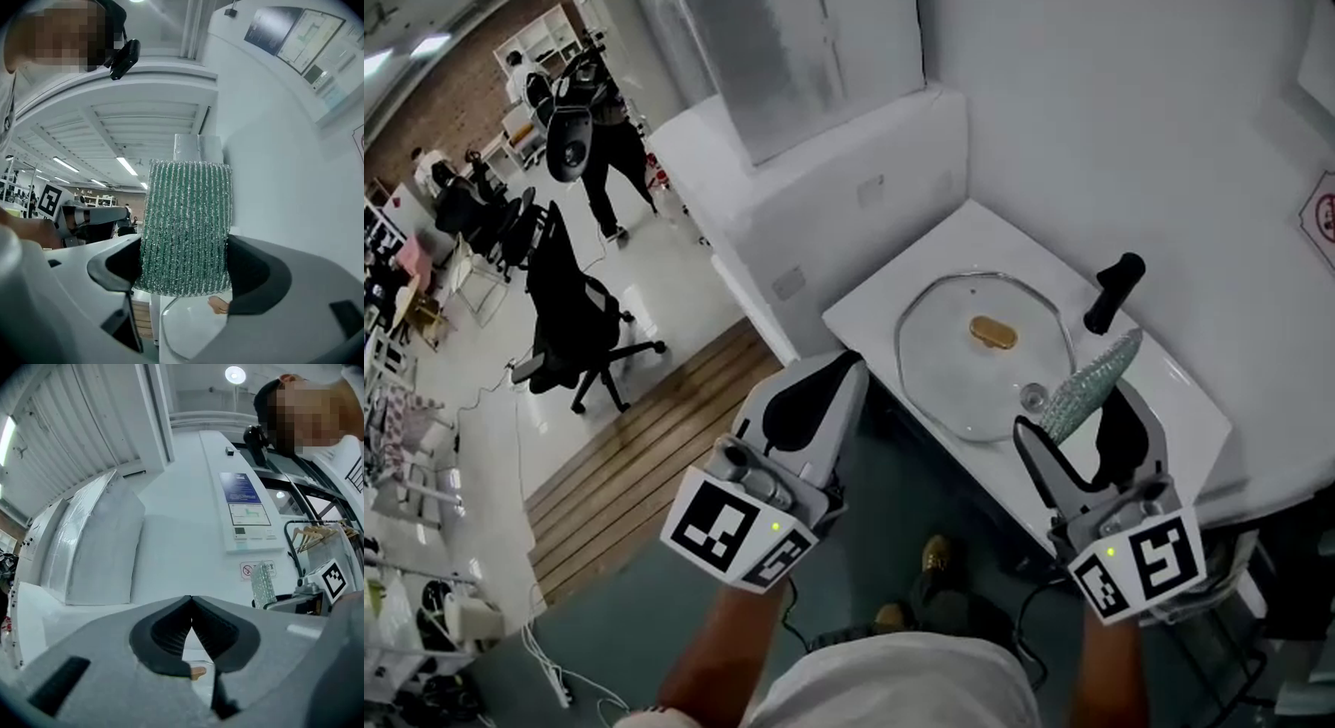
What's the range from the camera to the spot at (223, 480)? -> 88.8 cm.
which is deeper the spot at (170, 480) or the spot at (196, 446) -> The spot at (196, 446).
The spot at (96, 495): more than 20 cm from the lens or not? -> Yes.
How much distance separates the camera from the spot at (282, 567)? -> 53.3 cm.
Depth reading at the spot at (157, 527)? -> 79.6 cm.
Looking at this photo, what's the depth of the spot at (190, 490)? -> 92.2 cm.
